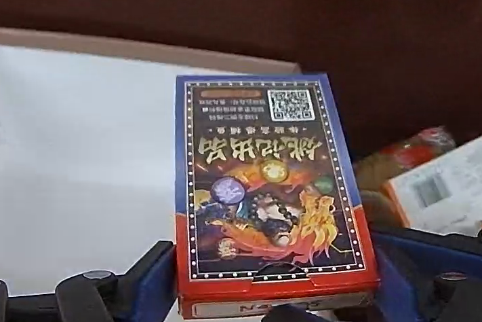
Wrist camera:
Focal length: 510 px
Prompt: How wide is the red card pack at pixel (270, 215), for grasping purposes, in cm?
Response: Edge to edge, the red card pack at pixel (270, 215) spans 5.4 cm.

